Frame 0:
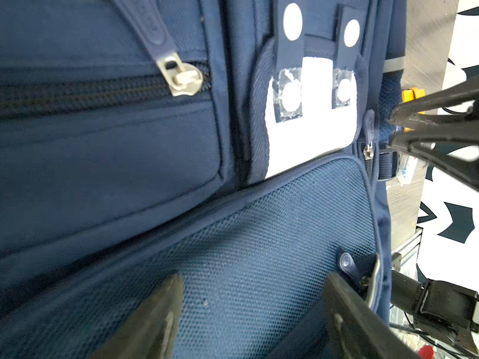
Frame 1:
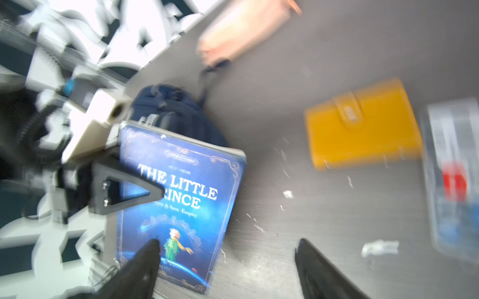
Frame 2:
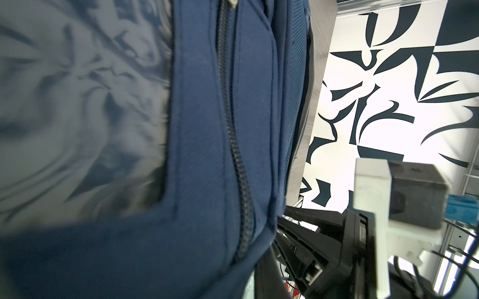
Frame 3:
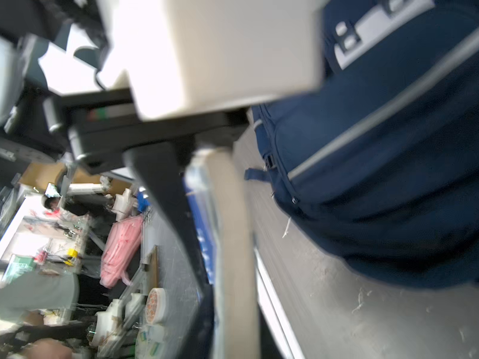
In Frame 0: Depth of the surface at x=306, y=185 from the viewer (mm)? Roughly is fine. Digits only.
139

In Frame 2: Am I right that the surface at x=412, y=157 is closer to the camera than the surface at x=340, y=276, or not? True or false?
false

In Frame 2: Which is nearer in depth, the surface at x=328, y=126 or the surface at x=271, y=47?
surface at x=271, y=47

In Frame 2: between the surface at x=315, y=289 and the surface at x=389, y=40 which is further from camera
surface at x=389, y=40

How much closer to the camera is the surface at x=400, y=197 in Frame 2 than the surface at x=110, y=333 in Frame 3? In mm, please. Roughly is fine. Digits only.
776

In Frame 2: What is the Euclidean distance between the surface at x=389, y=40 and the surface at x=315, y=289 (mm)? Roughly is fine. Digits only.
774

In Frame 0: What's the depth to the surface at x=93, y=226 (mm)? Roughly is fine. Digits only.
87

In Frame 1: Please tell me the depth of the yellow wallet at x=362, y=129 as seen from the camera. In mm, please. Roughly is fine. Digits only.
196

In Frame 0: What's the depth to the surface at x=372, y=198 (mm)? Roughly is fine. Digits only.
180

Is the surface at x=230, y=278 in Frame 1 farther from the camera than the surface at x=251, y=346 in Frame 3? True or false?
true

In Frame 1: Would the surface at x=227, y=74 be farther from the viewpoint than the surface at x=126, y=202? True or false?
true

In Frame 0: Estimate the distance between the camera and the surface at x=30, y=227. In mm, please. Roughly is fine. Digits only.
76

